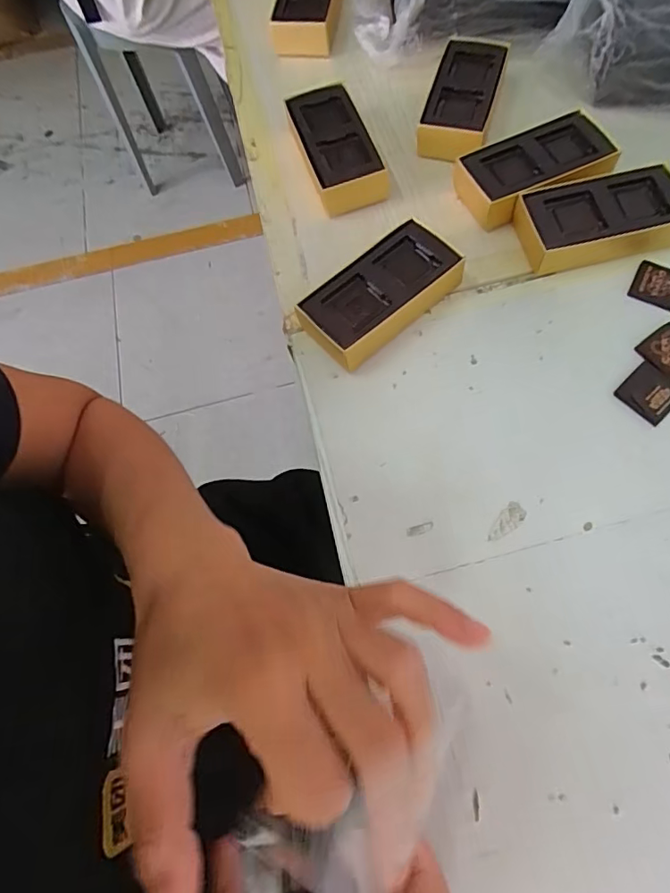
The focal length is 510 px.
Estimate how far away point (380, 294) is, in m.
0.354
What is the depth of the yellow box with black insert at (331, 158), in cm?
43.6
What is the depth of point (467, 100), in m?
0.425
